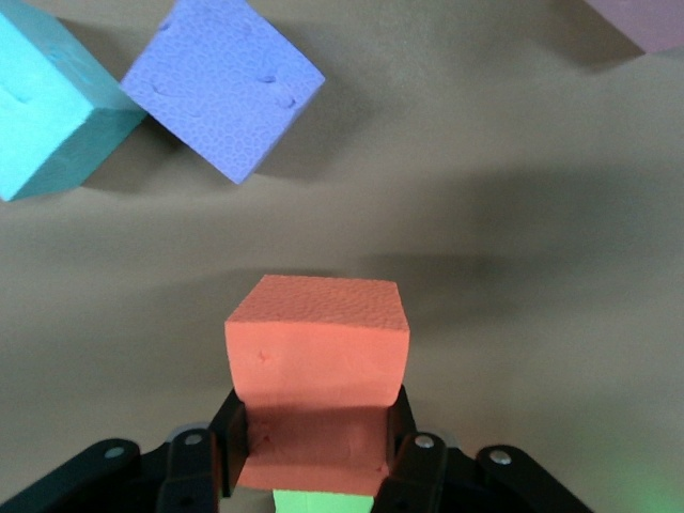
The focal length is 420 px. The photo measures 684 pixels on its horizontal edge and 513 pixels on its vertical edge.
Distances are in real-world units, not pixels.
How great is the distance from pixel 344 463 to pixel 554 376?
219 mm

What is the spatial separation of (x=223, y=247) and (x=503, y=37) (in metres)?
0.200

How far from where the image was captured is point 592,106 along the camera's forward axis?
0.799 feet

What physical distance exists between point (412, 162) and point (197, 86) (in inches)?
4.99

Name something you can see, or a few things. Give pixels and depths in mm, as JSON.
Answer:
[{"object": "orange block", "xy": [319, 369], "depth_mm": 130}]

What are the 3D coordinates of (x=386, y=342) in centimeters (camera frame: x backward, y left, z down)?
(-12.6, -1.2, 2.5)

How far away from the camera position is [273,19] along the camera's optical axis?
216 mm

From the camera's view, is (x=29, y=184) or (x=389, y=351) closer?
(x=389, y=351)

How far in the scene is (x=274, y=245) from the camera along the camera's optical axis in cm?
25.1

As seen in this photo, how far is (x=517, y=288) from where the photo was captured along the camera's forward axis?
0.274 metres

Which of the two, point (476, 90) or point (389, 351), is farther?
point (476, 90)

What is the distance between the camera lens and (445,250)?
26.2 cm

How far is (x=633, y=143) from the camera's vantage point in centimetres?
25.2

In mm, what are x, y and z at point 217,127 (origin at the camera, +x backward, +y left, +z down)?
(-172, 53, -56)

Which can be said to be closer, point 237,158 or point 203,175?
point 237,158

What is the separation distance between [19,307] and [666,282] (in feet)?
1.376

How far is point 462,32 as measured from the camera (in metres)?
0.226

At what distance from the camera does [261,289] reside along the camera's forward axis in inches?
6.20
